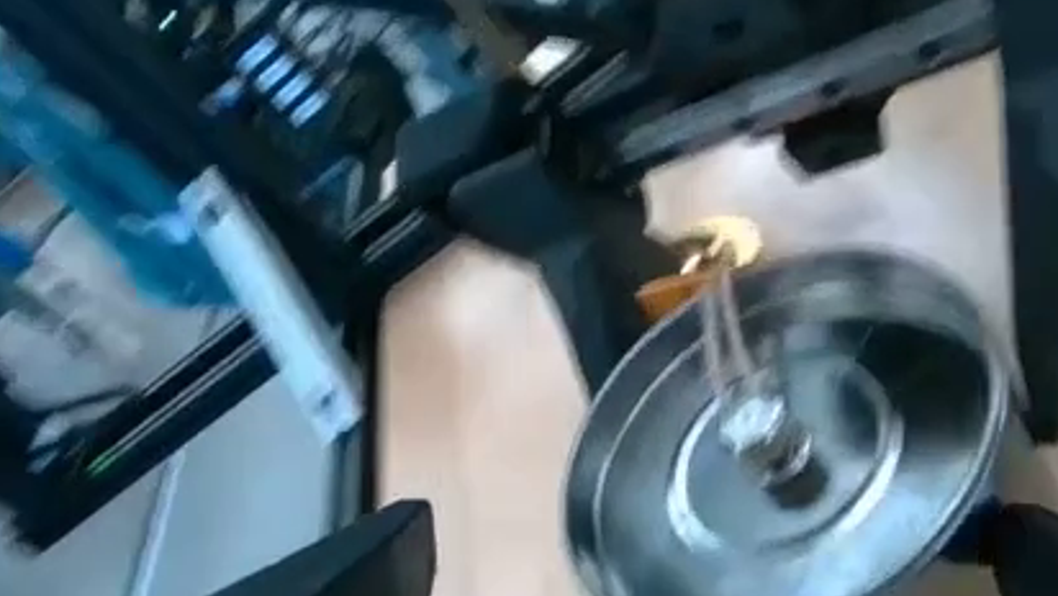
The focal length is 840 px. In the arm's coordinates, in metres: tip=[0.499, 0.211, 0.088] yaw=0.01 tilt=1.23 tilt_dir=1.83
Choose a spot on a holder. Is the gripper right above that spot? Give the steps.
Holder: pixel (792, 517)
Spot straight below the gripper: (763, 574)
Error right in the image: about 0.005 m
Error up in the image: about 0.008 m
Image right, in the arm's axes = (cos(yaw), sin(yaw)) = (cos(0.01), sin(0.01)) = (1.000, 0.010)
Image up, in the arm's axes = (-sin(yaw), cos(yaw)) = (-0.010, 1.000)
Move = error right * image right + error up * image up = 0.005 * (1.000, 0.010) + 0.008 * (-0.010, 1.000) = (0.005, 0.008) m
New position = tip + move = (0.499, 0.211) + (0.005, 0.008) = (0.504, 0.219) m
Length of the move = sqrt(0.005^2 + 0.008^2) = 0.009 m
Lined up (within 0.02 m)? 0.009 < 0.02, so yes
